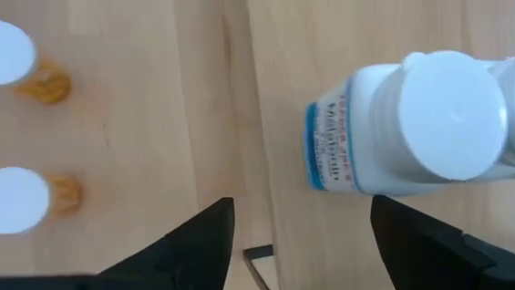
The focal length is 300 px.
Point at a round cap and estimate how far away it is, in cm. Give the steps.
Pixel: (451, 100)
Edges: (452, 51), (452, 180)
Apparent size = 180 - 51 = 129 px
Actual size ≈ 3.7 cm
Distance from the camera = focal length * actual size / apparent size = 300 * 3.7 / 129 = 8.6 cm
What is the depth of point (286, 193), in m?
0.155
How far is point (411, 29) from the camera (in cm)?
17.9
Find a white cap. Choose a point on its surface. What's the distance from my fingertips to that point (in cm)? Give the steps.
Where the fingertips would meet: pixel (304, 215), depth ≈ 10.9 cm
White cap: pixel (17, 195), depth ≈ 19.6 cm
Forward = object depth - fingertip depth = 19.6 - 10.9 = 8.7 cm
Right of the fingertips ≈ -18.3 cm
Down from the fingertips ≈ 0.2 cm
Total distance = sqrt(forward^2 + right^2 + down^2) = sqrt(8.7^2 + (-18.3)^2 + 0.2^2) = 20.3 cm
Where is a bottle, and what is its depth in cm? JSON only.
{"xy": [406, 127], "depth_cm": 8.2}
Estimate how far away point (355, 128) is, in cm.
10.4
